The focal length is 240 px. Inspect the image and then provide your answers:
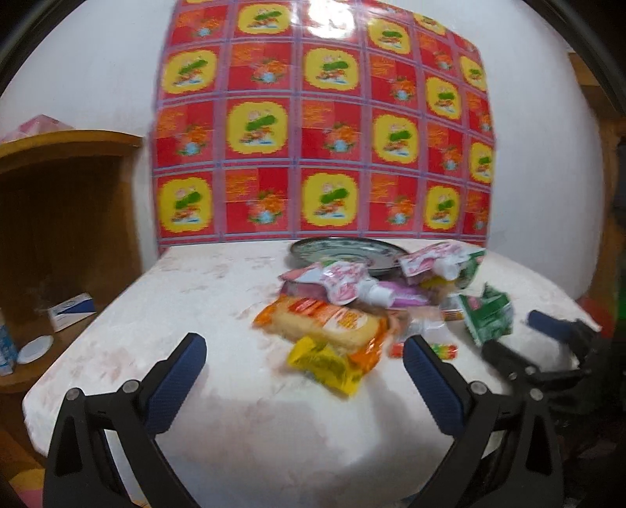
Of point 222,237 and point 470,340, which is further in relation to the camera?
point 222,237

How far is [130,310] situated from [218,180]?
1.032 ft

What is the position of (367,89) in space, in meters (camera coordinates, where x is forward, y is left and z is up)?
(0.394, -0.139, 0.377)

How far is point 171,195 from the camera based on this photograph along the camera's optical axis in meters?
0.415

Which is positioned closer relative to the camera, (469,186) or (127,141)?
(127,141)

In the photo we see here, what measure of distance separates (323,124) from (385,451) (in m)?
0.496

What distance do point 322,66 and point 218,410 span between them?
56.2 centimetres

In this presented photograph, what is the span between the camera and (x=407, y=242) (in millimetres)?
466

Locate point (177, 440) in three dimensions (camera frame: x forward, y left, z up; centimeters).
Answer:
(8.1, 6.1, -8.4)

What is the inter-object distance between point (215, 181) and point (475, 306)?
0.454 m

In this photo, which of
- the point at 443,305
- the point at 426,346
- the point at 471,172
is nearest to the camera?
the point at 426,346

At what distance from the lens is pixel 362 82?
1.270 feet

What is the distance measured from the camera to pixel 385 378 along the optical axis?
130 millimetres

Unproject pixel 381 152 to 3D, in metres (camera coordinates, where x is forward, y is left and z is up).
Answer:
(0.450, -0.167, 0.242)

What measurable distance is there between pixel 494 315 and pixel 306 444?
0.550 feet

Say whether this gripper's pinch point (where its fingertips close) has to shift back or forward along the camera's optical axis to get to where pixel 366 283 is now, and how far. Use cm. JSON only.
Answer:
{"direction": "forward", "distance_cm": 8.8}

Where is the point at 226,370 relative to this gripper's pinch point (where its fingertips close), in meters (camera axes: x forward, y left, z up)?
(0.005, 0.048, -0.031)

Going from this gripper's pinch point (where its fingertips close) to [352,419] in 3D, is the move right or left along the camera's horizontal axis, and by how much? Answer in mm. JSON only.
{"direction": "right", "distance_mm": 26}

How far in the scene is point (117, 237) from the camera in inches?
14.97

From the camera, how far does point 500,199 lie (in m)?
0.531

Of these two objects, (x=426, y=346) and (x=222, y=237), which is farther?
(x=222, y=237)

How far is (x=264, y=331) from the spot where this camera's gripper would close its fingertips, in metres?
0.059

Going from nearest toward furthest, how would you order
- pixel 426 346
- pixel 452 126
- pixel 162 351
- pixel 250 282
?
1. pixel 426 346
2. pixel 162 351
3. pixel 250 282
4. pixel 452 126

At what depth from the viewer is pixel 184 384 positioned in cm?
8.4

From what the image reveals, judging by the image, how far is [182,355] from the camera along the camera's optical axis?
87 millimetres

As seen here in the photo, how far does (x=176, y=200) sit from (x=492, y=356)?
529 mm

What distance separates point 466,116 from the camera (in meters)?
0.428
